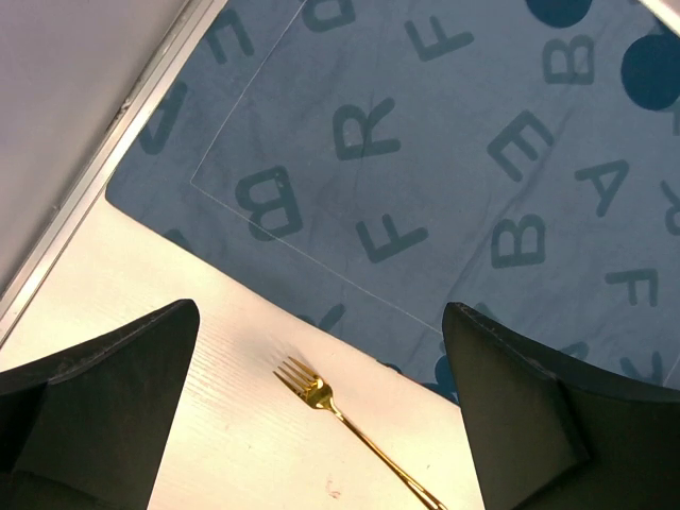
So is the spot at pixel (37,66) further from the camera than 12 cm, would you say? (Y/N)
Y
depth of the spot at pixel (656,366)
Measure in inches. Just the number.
15.9
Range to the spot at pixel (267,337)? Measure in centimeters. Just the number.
33.9
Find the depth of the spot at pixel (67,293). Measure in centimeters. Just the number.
31.3
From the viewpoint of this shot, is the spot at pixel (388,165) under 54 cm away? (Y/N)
Y
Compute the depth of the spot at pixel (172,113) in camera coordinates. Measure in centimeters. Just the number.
32.2
